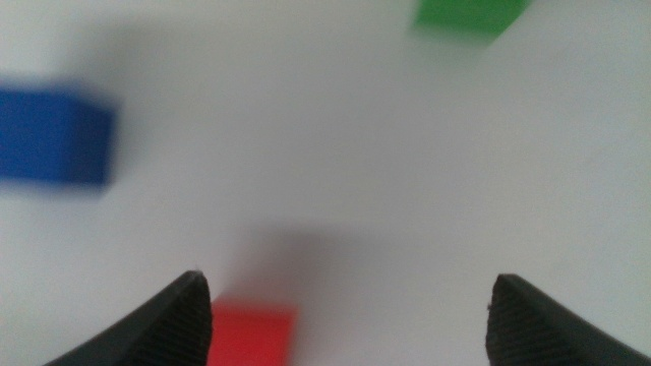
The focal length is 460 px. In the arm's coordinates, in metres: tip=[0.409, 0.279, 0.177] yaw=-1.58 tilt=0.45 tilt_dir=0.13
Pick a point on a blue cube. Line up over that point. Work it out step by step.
Blue cube: at (57, 126)
Where the gripper would land: (355, 258)
Error right in the image ≈ -0.147 m
Error up in the image ≈ 0.068 m
Image right, in the arm's axes = (cos(yaw), sin(yaw)) = (cos(-1.58), sin(-1.58)) = (-0.009, -1.000)
Image up, in the arm's axes = (-sin(yaw), cos(yaw)) = (1.000, -0.009)
Move = error right × image right + error up × image up = -0.147 × (-0.009, -1.000) + 0.068 × (1.000, -0.009) = (0.069, 0.146) m
New position = tip + move = (0.409, 0.279) + (0.069, 0.146) = (0.478, 0.425) m
Length of the move = √(0.069² + 0.146²) = 0.161 m
Lined up to begin with (within 0.02 m)? 0.161 ≥ 0.02, so no
